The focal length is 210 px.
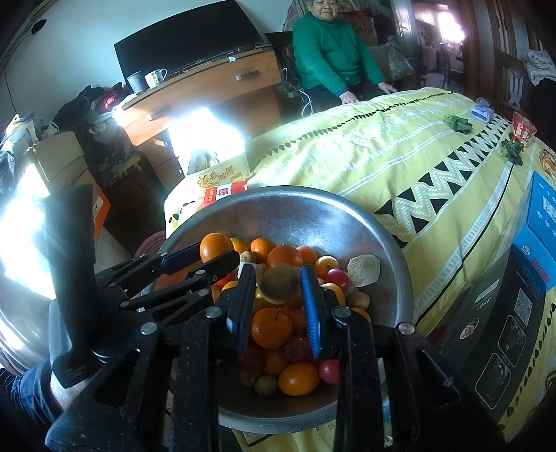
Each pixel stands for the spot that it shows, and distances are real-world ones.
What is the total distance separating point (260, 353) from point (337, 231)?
0.571 ft

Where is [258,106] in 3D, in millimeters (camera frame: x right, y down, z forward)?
(-89, -627, 1055)

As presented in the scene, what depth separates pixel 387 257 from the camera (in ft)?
0.665

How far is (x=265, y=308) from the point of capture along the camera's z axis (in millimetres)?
195

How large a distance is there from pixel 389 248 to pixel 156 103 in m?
0.996

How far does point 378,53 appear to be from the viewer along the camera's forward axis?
3.765 feet

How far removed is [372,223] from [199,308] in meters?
0.204

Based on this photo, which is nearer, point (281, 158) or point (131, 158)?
point (281, 158)

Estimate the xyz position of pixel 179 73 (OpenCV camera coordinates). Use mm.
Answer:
(-478, -746, 813)

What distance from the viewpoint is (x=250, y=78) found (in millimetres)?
852

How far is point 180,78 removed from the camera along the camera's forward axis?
73.5 centimetres

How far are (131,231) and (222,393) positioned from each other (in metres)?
1.237

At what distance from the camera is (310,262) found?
26.4 cm

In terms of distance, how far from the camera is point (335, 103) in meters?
0.998

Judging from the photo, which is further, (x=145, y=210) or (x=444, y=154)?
(x=145, y=210)

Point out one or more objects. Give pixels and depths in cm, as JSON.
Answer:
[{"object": "brown kiwi", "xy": [279, 283], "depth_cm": 11.1}, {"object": "yellow bedspread", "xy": [399, 156], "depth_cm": 40.7}]

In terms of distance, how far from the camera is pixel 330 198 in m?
0.268
